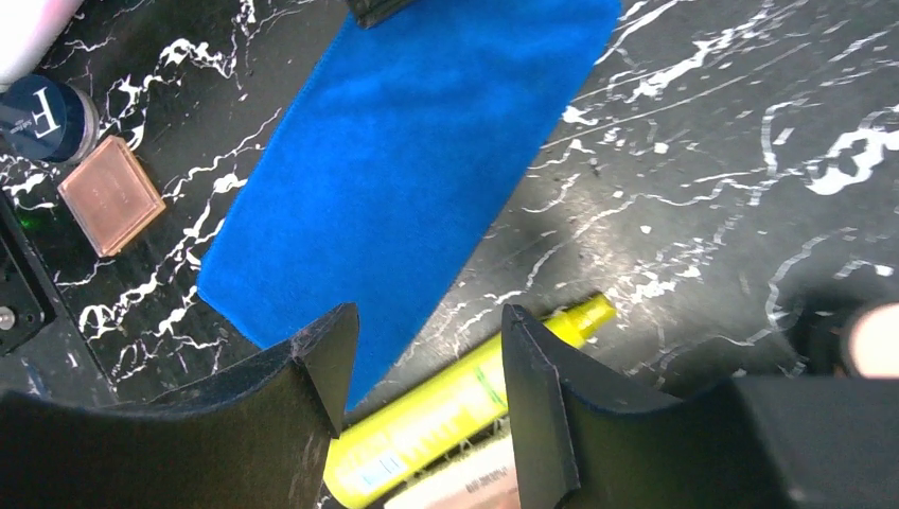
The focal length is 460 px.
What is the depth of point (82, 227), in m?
0.357
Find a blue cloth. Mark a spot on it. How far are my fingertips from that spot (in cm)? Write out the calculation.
Where the fingertips would meet: pixel (426, 313), depth ≈ 14.9 cm
Blue cloth: pixel (435, 95), depth ≈ 28.6 cm
Ahead = object depth - fingertip depth = 28.6 - 14.9 = 13.7 cm
Right of the fingertips ≈ -0.2 cm
Down from the fingertips ≈ -11.9 cm
Total distance = sqrt(ahead^2 + right^2 + down^2) = sqrt(13.7^2 + (-0.2)^2 + (-11.9)^2) = 18.1 cm
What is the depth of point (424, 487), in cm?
28.5
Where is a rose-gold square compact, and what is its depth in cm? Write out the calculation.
Position in the image: (110, 195)
Edge pixels: (86, 158), (135, 235)
Apparent size = sqrt((135 - 86)^2 + (235 - 158)^2) = 91 px
Physical size ≈ 7.1 cm
Distance from the camera = focal length * physical size / apparent size = 460 * 7.1 / 91 = 35.9 cm
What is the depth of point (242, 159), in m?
0.334
